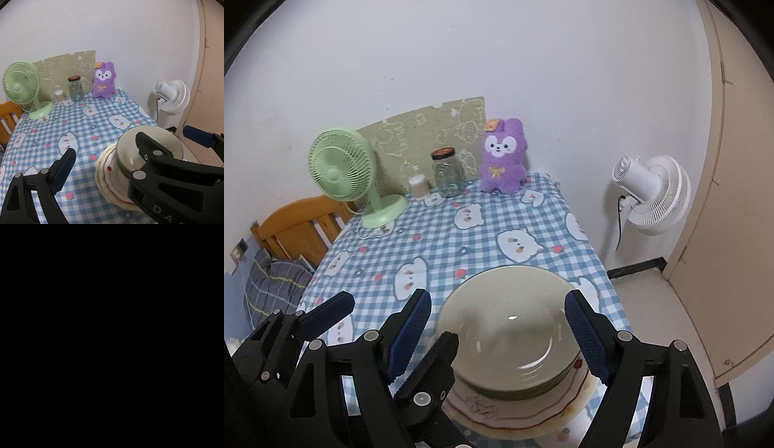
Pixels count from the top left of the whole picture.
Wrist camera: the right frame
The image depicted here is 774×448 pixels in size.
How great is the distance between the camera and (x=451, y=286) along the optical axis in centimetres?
36.7

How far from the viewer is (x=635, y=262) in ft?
3.62

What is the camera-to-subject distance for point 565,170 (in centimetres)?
70.3

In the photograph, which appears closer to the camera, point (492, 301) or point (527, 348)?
point (527, 348)

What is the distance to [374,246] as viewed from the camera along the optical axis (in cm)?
48.9

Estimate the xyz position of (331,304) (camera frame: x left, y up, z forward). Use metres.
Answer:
(0.119, -0.048, 0.112)

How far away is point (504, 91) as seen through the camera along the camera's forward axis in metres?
0.53

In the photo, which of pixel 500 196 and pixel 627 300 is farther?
pixel 627 300

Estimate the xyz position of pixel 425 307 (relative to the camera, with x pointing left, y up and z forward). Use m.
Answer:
(0.039, -0.038, 0.106)

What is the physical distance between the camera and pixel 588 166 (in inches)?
27.34

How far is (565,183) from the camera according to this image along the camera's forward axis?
0.73 metres

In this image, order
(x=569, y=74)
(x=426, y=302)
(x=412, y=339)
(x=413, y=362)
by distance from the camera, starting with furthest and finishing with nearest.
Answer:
(x=569, y=74), (x=413, y=362), (x=426, y=302), (x=412, y=339)

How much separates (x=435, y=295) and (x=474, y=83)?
1.877ft

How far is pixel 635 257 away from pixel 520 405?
1213 millimetres

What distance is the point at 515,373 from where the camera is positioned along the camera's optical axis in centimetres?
13.6

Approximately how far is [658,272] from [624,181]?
994 millimetres

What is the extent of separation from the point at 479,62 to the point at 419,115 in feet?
0.80

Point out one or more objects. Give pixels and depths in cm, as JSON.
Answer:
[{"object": "checked tablecloth", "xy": [443, 247], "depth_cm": 45.1}, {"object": "green bowl", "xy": [508, 327], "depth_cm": 18.8}]
